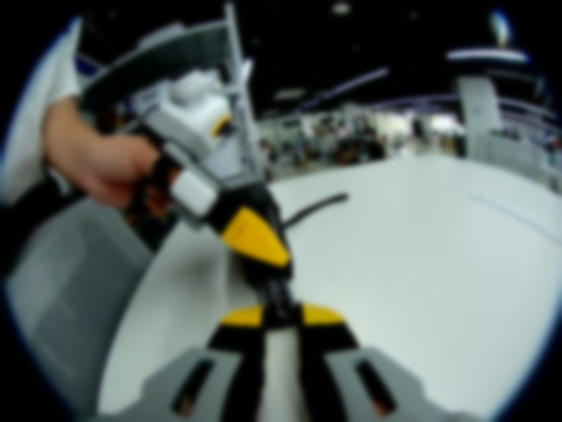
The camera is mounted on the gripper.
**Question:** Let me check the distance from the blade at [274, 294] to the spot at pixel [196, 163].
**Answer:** 0.140 m

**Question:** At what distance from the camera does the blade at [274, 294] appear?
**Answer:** 0.133 m

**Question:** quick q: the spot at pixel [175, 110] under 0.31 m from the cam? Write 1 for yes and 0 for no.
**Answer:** 1

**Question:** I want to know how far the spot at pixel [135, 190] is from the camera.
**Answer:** 0.148 m

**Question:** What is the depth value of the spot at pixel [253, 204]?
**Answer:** 0.155 m

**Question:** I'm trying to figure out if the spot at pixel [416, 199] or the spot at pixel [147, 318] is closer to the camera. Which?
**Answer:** the spot at pixel [147, 318]

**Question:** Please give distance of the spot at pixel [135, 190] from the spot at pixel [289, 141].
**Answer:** 5.852 m

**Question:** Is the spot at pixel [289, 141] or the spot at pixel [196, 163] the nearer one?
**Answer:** the spot at pixel [196, 163]

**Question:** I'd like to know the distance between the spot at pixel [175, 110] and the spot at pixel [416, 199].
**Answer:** 0.366 m

